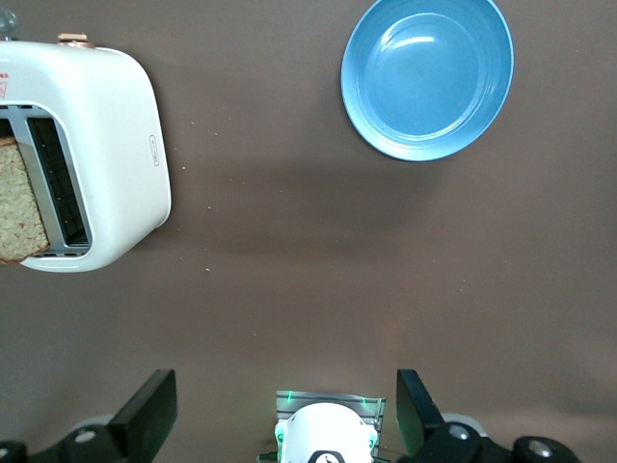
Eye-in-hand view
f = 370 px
Using the camera on my hand, how far up or down is the toaster located at <88, 155> from where I point, in metres? No need to be exact.
up by 0.12
Tool tip moves 0.1 meters along its heading. Still short of the toaster located at <88, 155> afterwards?
Yes
Find the left/right offset of the toaster located at <88, 155> relative to the tips of the gripper. In metres, please. No need to be exact.
left by 0.20
